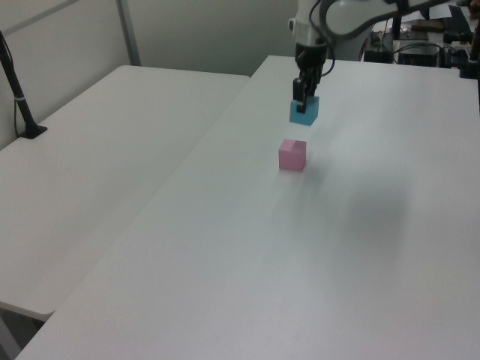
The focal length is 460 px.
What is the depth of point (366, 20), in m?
0.893
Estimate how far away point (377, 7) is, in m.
0.874
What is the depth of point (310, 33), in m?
1.032
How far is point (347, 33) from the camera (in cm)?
91.6
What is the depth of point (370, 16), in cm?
88.7
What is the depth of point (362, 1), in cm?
87.7
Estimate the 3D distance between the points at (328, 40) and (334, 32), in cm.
13.3
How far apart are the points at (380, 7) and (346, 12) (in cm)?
6.4
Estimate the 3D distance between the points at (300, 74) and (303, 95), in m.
0.051
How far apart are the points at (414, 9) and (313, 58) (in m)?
0.267
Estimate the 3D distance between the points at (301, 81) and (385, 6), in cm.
27.1
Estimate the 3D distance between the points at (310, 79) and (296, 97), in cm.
5.4
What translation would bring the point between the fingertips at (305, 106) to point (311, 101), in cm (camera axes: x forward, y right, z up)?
1.6, 1.8, 1.4
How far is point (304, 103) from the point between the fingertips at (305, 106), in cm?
4.3
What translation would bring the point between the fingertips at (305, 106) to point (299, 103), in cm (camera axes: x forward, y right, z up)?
-4.3, -2.1, -0.1
